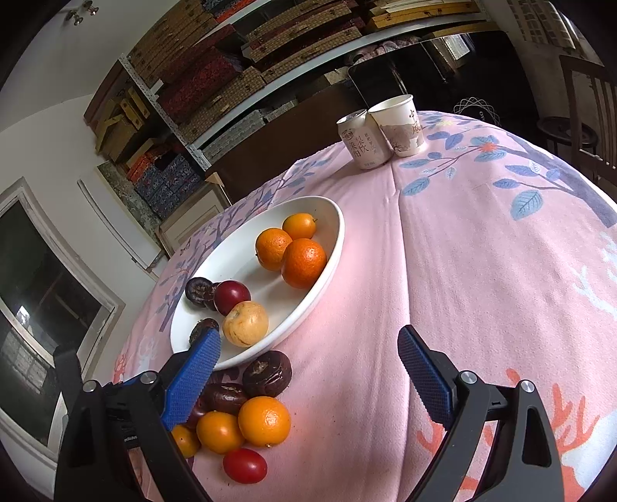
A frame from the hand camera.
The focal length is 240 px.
Tell which is farther away: the white paper cup at pixel (401, 126) or the pale drink can at pixel (363, 141). Use a full sentence.
Between the white paper cup at pixel (401, 126) and the pale drink can at pixel (363, 141), the more distant from the lens is the pale drink can.
Tell which is farther away: pixel (128, 299) or pixel (404, 346). Use a full sentence.
Between pixel (128, 299) and pixel (404, 346), the more distant from the lens is pixel (128, 299).
Tell which is farther away: pixel (202, 192) or pixel (228, 114). Use a full sentence.
Between pixel (202, 192) and pixel (228, 114), the more distant from the lens is pixel (202, 192).
